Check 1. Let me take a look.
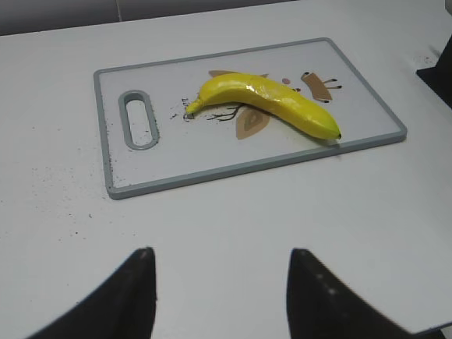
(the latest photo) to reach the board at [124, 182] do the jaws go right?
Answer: no
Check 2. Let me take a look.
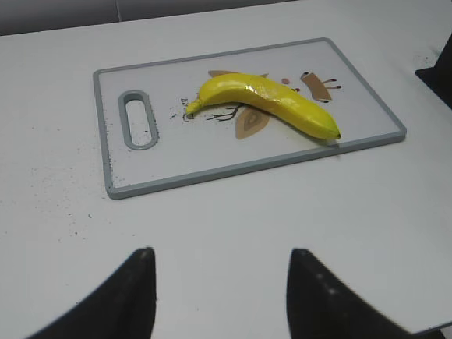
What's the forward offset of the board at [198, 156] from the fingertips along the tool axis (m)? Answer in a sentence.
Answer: In the pointing direction, the distance still to close between the jaws and the board at [198, 156] is 0.325 m.
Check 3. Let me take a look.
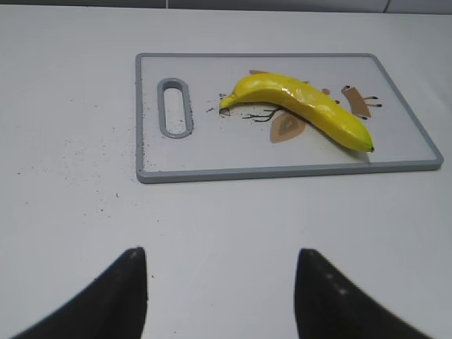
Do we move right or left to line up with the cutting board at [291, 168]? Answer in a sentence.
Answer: The cutting board at [291, 168] is positioned to the gripper's right.
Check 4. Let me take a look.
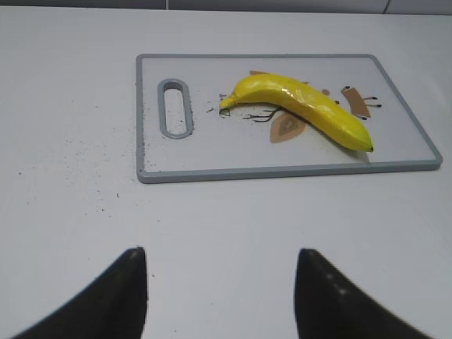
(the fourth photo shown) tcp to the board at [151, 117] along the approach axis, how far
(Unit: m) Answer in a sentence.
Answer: The remaining forward travel before the fingers are even with the board at [151, 117] is 0.374 m.
